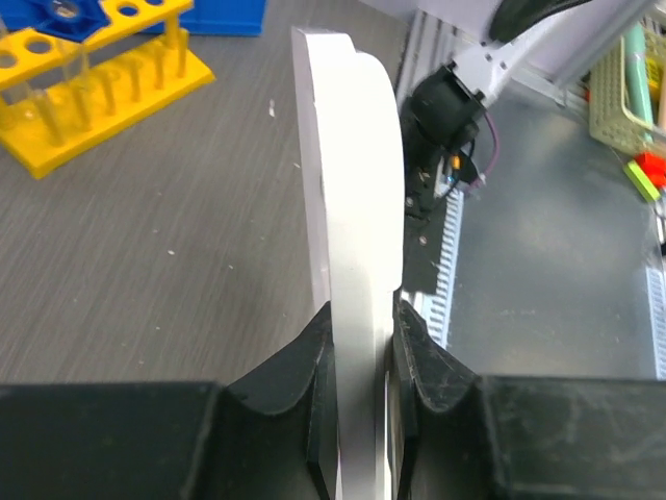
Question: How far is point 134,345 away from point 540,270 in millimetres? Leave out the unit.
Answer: 520

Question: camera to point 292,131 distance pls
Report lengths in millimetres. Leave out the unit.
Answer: 592

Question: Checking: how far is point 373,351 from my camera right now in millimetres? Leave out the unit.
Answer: 104

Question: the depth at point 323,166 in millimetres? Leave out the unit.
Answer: 90

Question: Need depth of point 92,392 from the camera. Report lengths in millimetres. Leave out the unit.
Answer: 35

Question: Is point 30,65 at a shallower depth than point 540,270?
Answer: yes

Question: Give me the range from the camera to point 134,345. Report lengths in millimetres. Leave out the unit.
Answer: 439

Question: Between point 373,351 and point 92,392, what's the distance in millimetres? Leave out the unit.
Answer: 75

